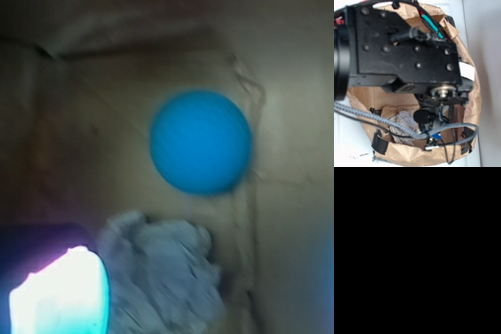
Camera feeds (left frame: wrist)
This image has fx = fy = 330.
- grip width for the blue ball seen at column 201, row 142: 4 cm.
